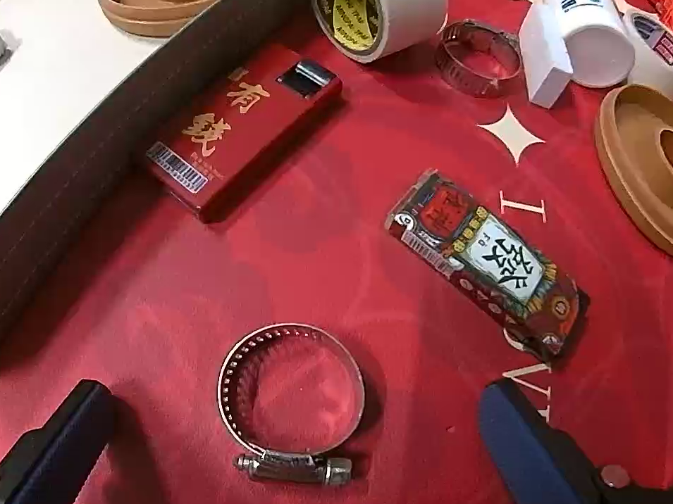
Does the metal hose clamp at <260, 462> fit in 1.1 inches of space side to side? Format: JSON
=> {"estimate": false}
